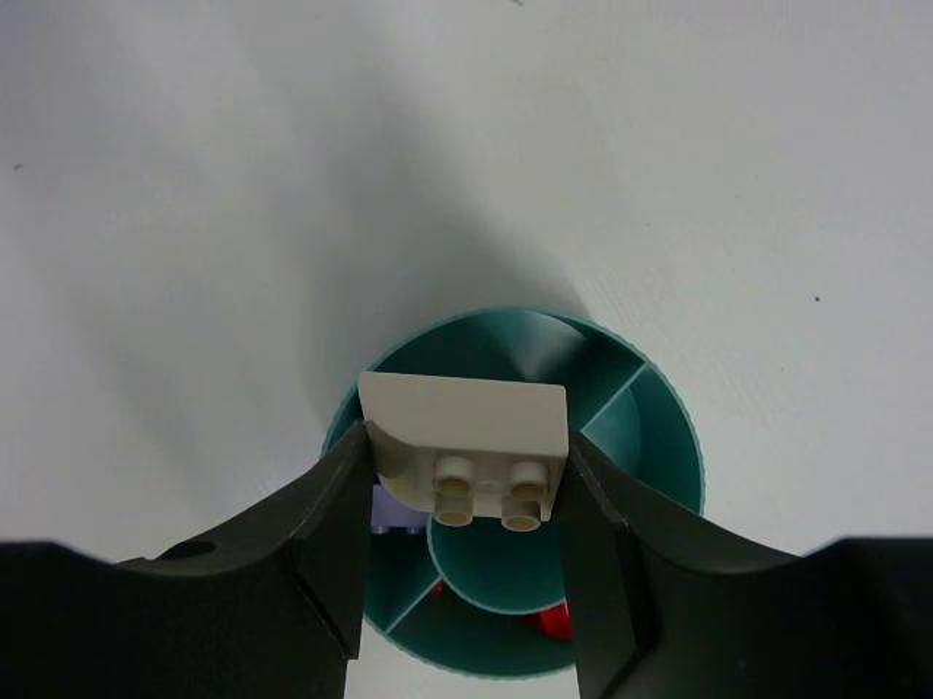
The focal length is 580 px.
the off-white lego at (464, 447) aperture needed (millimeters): 43
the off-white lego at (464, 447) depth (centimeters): 12.3
